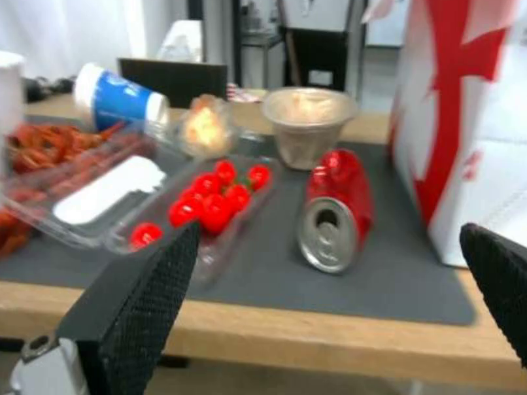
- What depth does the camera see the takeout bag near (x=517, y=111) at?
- I'd say 25.8 cm.
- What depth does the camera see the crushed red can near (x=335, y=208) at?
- I'd say 27.5 cm.
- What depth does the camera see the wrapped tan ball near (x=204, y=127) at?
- I'd say 47.9 cm.
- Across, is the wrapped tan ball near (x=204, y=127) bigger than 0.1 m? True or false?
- false
